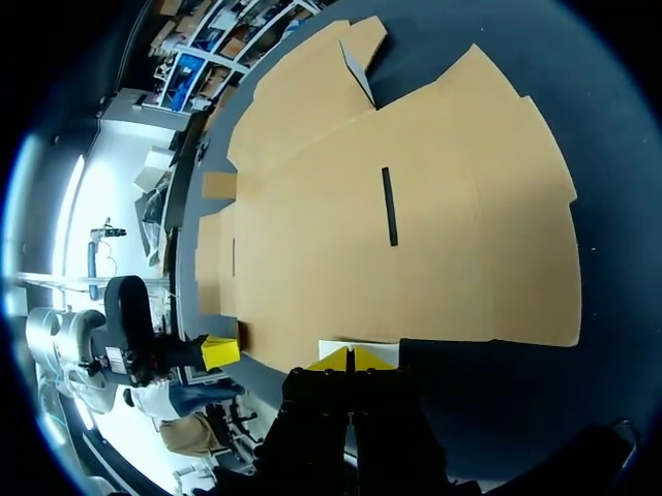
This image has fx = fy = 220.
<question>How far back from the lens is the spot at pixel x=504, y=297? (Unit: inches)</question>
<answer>About 2.8 inches from the camera.</answer>
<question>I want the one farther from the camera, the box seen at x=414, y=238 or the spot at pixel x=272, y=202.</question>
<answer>I'd go with the spot at pixel x=272, y=202.</answer>
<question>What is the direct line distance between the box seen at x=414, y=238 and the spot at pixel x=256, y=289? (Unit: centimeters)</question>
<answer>Around 14.7 centimeters.</answer>
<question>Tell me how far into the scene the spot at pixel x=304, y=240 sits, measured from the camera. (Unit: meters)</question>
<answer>The camera is 0.146 meters from the spot at pixel x=304, y=240.</answer>
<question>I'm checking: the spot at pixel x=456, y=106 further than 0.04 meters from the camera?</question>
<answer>yes</answer>
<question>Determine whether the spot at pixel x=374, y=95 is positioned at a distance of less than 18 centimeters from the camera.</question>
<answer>yes</answer>
